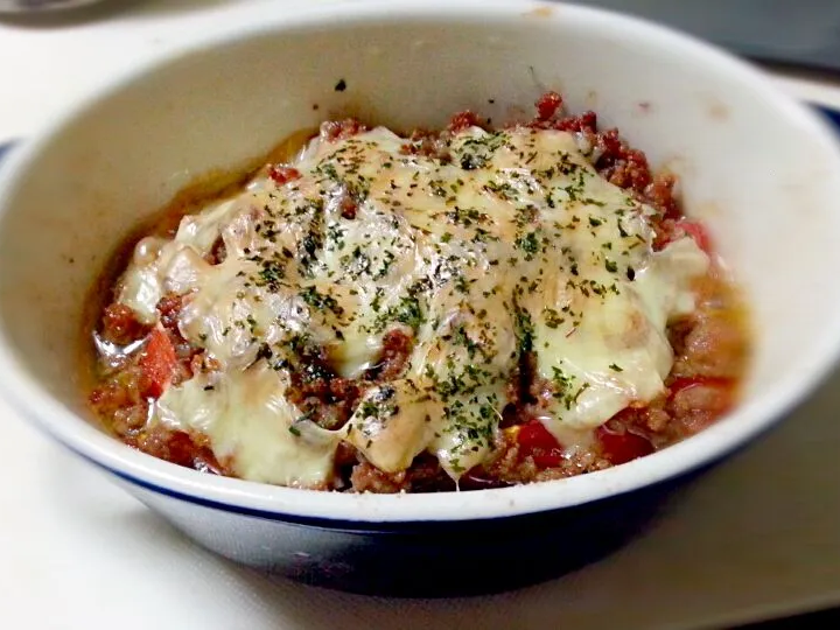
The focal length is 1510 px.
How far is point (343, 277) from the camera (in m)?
0.26
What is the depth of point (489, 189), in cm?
27.2
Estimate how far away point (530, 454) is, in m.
0.25
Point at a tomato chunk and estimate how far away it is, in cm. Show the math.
Pixel: (158, 363)
Edges: (154, 397), (161, 328)
Size in the image = √((161 - 154)² + (397 - 328)²) = 69 px
Actual size ≈ 1.2 cm
Depth = focal length × actual size / size in the image = 1510 × 1.2 / 69 = 26.3 cm
